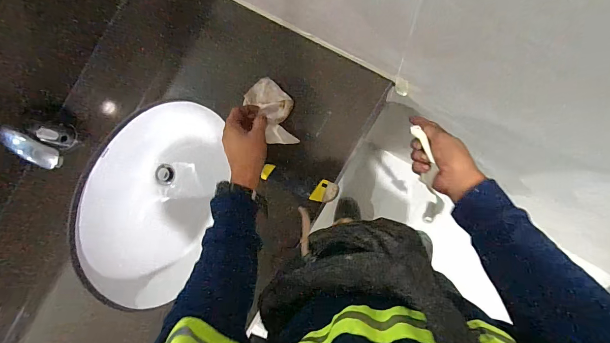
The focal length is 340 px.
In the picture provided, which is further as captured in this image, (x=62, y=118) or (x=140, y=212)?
(x=140, y=212)

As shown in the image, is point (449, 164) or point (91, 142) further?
point (91, 142)

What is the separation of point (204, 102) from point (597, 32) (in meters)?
0.863

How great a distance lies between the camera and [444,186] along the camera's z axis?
49.6 centimetres

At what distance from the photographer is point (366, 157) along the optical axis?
1.412m

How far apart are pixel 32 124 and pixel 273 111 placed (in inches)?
18.06

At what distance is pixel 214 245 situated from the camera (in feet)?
1.537

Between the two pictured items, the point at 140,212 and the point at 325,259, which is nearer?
the point at 325,259

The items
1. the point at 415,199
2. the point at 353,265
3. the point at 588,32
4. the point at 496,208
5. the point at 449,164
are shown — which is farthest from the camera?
the point at 415,199

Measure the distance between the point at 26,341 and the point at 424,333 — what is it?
1159mm

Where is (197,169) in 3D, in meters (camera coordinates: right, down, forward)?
(-0.282, -0.006, 0.883)

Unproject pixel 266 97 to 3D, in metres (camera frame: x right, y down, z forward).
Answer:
(-0.074, -0.141, 0.640)

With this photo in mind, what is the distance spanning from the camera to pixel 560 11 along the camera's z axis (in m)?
0.275

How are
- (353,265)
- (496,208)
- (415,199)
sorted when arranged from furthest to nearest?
(415,199), (496,208), (353,265)

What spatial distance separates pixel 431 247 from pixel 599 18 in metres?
1.177

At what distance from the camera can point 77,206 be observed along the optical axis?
2.370 ft

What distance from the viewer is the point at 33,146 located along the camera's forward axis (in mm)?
556

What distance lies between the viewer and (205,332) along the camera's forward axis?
1.194 ft

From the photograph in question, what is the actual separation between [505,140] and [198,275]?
21.44 inches

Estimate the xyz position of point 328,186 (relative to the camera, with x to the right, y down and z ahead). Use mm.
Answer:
(42, 27, 592)

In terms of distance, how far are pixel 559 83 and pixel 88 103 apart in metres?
0.846

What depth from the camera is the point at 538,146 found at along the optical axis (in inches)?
20.98

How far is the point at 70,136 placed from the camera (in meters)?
0.718
